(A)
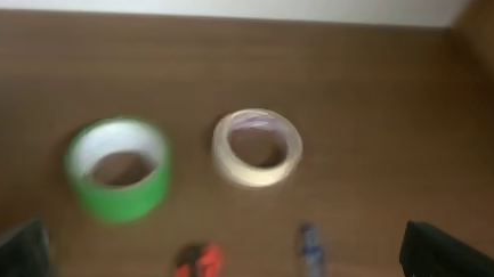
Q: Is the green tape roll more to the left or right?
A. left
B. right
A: A. left
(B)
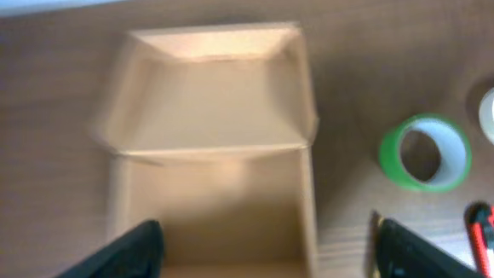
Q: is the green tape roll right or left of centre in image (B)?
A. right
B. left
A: A. right
